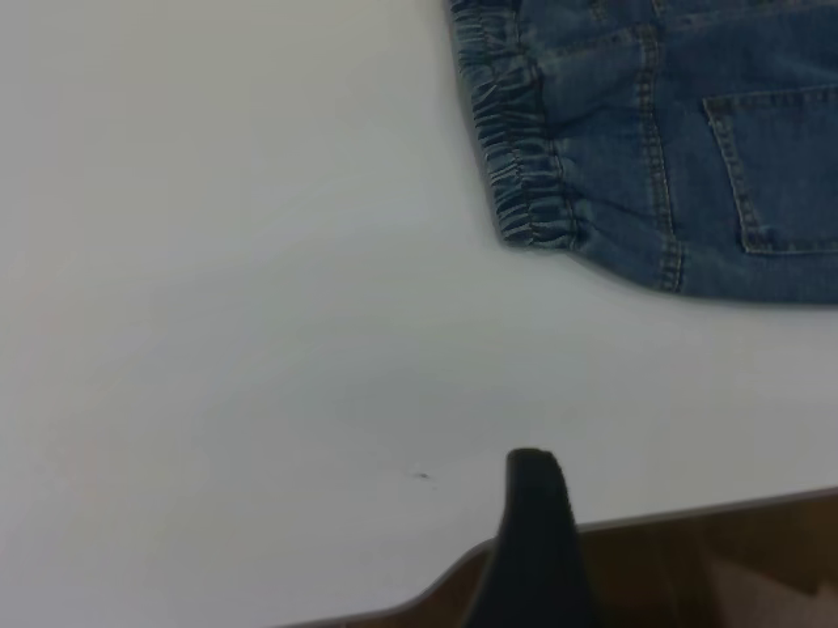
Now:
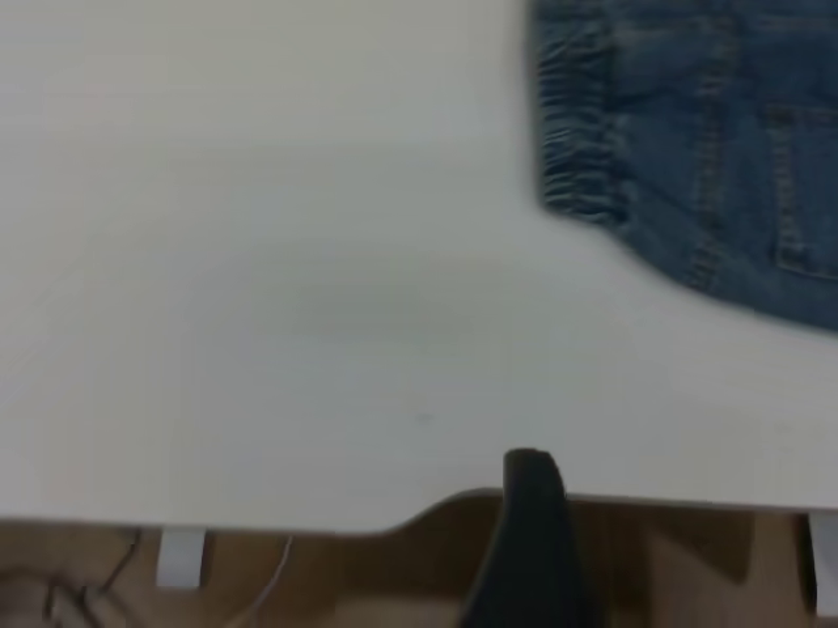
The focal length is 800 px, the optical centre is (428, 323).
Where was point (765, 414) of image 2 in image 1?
[767, 402]
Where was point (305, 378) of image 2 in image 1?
[299, 454]
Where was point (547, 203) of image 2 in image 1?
[507, 239]
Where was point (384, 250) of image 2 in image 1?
[356, 314]
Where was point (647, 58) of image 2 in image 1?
[575, 80]
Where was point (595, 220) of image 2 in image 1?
[557, 245]
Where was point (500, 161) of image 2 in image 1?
[456, 206]
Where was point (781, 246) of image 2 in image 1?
[745, 232]
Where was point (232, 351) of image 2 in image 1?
[222, 441]
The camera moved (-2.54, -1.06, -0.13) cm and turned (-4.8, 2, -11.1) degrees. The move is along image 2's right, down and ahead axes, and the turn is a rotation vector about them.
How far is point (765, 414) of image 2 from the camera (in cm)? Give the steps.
Match in image 1: (767, 402)
Lens distortion: small
Without the rotation = (767, 402) rotated by (4.8, -2, 11.1) degrees = (718, 394)
Shift in x = 718 - 765 = -47 px
Pixels from centre = 718 - 428 = 290 px
Depth = (focal length * move right - pixels from centre * move ahead) / shift = (800 * (-2.54) - 290 * (-0.13)) / (-47) = (-2032 - (-37.7)) / (-47) = -1994.3 / (-47) = 42.4 cm
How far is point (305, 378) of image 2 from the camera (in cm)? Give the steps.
Match in image 1: (299, 454)
Lens distortion: small
Without the rotation = (299, 454) rotated by (4.8, -2, 11.1) degrees = (255, 357)
Shift in x = 255 - 305 = -50 px
Pixels from centre = 255 - 428 = -173 px
Depth = (focal length * move right - pixels from centre * move ahead) / shift = (800 * (-2.54) - (-173) * (-0.13)) / (-50) = (-2032 - 22.49) / (-50) = -2054.49 / (-50) = 41.1 cm
